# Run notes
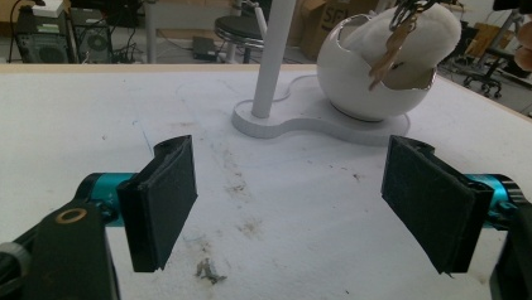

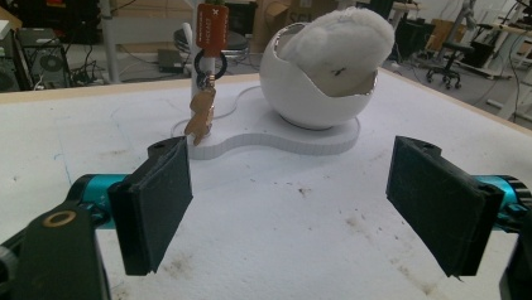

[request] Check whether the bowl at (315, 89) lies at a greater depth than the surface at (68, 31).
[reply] No
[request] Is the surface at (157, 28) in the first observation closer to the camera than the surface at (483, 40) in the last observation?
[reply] Yes
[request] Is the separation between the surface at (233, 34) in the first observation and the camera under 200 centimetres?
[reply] Yes
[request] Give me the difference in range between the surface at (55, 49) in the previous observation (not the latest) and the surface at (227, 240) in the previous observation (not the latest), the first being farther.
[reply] 94.9 centimetres
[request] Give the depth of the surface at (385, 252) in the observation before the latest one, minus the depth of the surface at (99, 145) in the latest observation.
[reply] -5.8 centimetres
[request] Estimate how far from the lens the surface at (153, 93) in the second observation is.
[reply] 37.0 centimetres
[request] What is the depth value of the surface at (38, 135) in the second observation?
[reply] 25.5 centimetres
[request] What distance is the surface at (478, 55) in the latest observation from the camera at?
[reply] 366.7 centimetres
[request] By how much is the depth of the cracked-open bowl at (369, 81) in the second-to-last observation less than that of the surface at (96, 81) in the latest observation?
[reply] 135.0 centimetres
